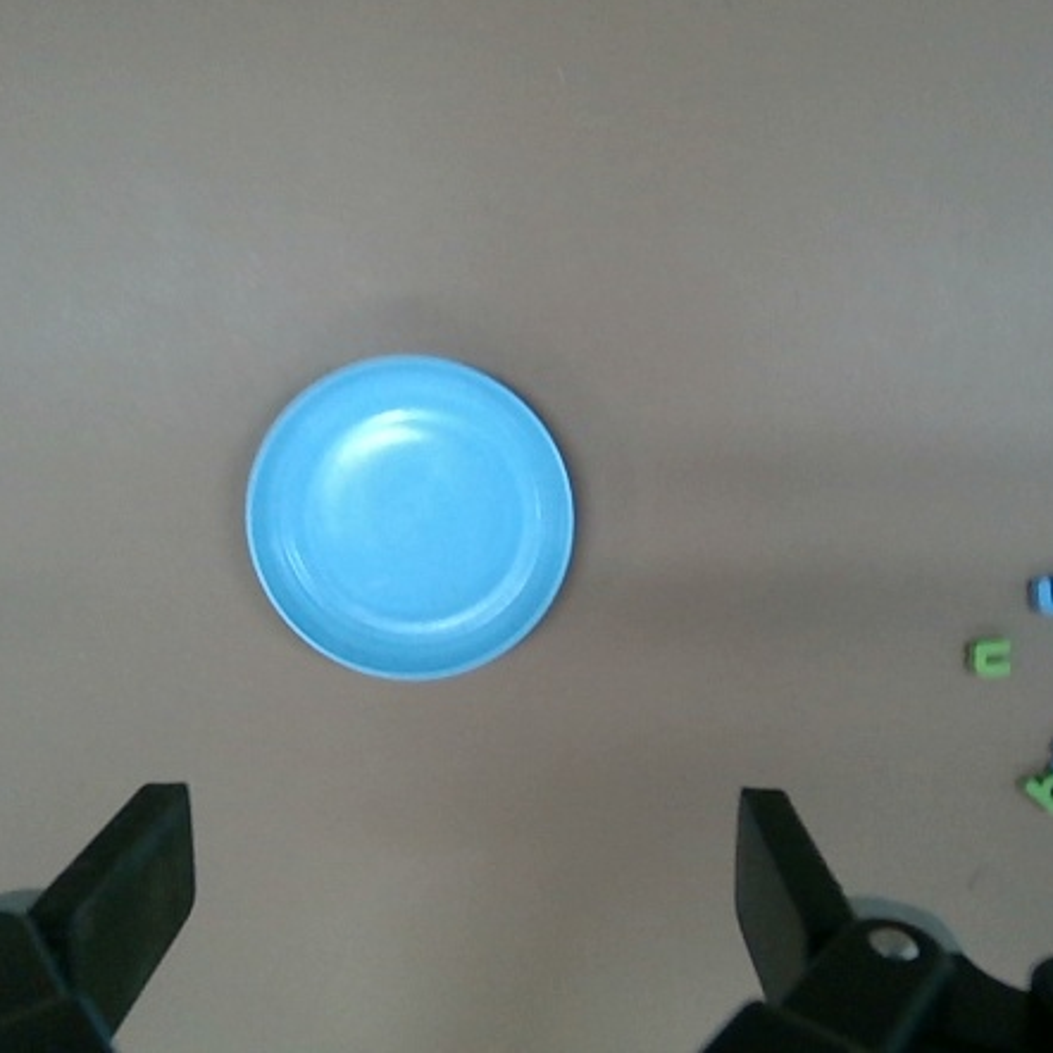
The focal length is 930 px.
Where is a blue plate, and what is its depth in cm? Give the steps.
Location: (410, 494)
Opposite edges: (248, 516), (572, 516)
Apparent span = 572 - 248 = 324 px
True span ≈ 19.9 cm
Distance from the camera = focal length * true span / apparent span = 930 * 19.9 / 324 = 57.1 cm
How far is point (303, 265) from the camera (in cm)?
57.0
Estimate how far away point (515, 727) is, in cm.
61.0
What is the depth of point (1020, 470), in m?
0.599
